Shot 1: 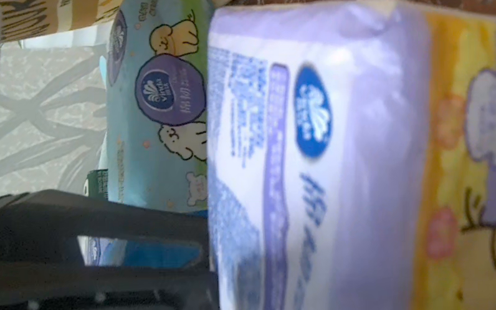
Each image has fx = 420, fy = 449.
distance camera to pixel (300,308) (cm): 7.7
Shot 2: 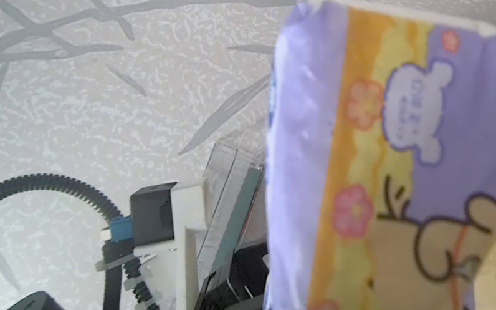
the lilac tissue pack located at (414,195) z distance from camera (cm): 6.7
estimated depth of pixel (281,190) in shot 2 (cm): 7.3
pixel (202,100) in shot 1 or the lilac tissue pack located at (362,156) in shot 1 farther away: pixel (202,100) in shot 1
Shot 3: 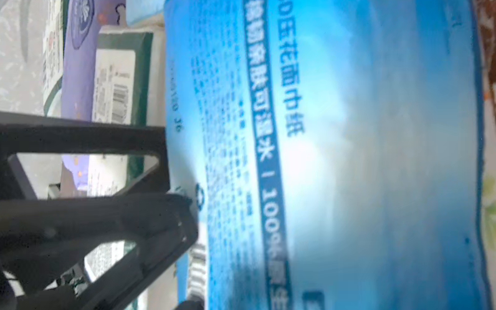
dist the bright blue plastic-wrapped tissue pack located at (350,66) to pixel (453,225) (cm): 4.0
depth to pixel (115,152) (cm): 17.8
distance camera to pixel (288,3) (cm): 9.0
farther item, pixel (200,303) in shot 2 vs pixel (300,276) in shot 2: pixel (200,303) in shot 2
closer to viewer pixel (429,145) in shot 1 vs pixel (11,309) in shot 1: pixel (429,145) in shot 1
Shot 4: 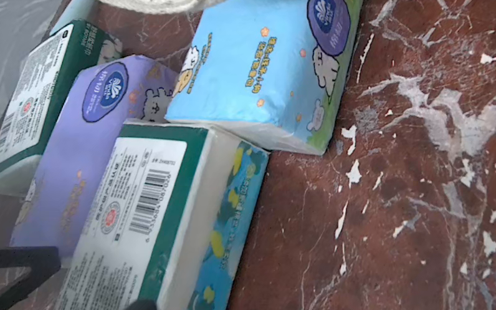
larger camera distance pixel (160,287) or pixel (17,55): pixel (17,55)
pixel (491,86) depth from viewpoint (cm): 18.9
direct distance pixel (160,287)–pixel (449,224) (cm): 15.0
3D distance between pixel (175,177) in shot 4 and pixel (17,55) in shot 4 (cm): 60.7
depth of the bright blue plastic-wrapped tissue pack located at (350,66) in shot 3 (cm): 8.3
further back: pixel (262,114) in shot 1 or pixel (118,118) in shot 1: pixel (118,118) in shot 1
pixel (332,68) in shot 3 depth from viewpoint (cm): 8.5
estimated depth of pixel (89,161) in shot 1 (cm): 87.4
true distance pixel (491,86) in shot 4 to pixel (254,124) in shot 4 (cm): 12.5
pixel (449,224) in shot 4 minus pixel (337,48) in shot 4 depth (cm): -5.2
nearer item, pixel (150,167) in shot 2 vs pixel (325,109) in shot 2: pixel (325,109) in shot 2
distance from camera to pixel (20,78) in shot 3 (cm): 74.8
